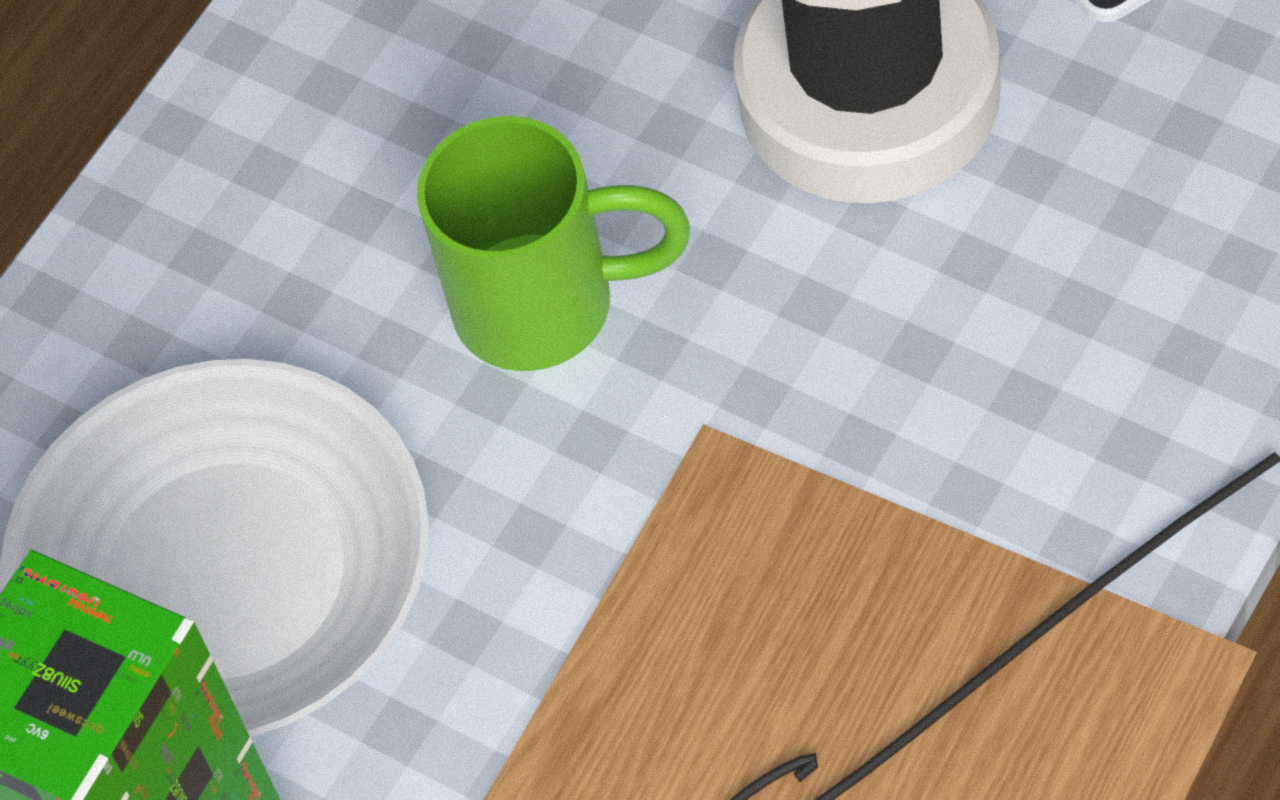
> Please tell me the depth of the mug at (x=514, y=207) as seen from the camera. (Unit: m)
About 1.44 m.
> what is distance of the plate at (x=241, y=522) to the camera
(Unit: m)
Maybe 1.41 m.
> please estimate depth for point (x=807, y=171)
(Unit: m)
Roughly 1.44 m from the viewpoint.
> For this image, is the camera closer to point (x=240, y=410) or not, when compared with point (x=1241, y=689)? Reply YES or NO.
YES.
